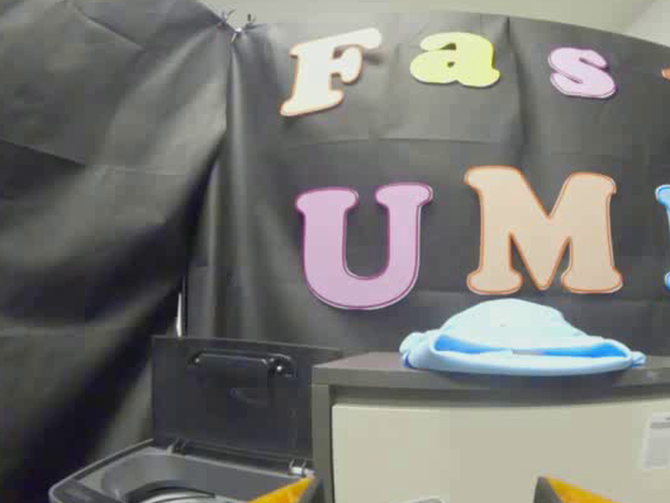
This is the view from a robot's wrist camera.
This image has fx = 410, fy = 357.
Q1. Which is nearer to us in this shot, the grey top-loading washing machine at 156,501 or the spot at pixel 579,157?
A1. The grey top-loading washing machine at 156,501.

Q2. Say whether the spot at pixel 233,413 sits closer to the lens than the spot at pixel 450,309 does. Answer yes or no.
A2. Yes.

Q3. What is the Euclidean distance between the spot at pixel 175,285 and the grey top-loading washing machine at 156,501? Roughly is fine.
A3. 54 centimetres.

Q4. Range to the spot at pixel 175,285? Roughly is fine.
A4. 91 centimetres.

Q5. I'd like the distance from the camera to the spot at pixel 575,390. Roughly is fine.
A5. 27 centimetres.

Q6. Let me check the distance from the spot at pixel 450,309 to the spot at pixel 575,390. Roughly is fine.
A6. 54 centimetres.

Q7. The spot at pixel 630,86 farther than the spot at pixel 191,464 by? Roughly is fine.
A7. 25 centimetres.

